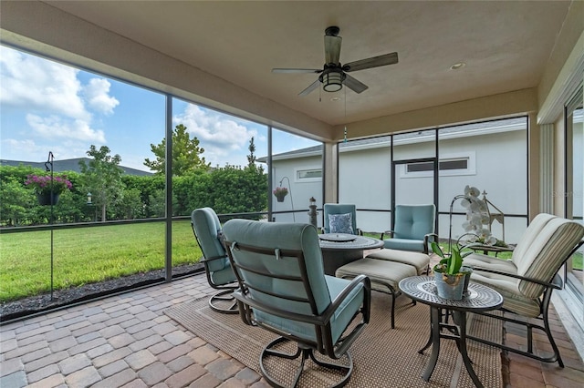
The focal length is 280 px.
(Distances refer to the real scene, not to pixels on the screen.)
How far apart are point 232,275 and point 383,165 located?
493cm

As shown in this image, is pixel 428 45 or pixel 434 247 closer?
pixel 434 247

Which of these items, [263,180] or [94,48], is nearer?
[94,48]

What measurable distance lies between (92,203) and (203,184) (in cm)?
159

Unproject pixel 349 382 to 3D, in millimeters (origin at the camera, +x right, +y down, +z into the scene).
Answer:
(374, 1241, 1817)

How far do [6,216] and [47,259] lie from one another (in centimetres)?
62

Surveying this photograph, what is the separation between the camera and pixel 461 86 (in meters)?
4.55

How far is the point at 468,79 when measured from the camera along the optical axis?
14.1 ft

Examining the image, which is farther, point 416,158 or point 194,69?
point 416,158

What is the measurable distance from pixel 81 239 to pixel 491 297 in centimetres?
415

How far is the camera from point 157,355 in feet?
7.14

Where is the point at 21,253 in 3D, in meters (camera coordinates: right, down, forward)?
(-2.87, 0.63, 2.94)

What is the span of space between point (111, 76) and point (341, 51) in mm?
2834

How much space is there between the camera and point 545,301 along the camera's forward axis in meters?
2.07

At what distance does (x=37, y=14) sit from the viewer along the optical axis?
103 inches

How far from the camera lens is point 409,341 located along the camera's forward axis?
2.35 meters

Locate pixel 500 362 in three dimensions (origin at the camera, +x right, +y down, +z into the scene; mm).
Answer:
(1522, 1229, 2023)

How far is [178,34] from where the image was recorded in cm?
311

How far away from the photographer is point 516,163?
16.9 ft

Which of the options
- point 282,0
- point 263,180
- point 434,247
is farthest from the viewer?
point 263,180

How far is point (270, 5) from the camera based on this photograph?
261 centimetres

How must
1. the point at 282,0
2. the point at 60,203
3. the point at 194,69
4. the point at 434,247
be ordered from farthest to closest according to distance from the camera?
the point at 194,69, the point at 60,203, the point at 282,0, the point at 434,247

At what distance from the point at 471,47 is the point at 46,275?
5643mm
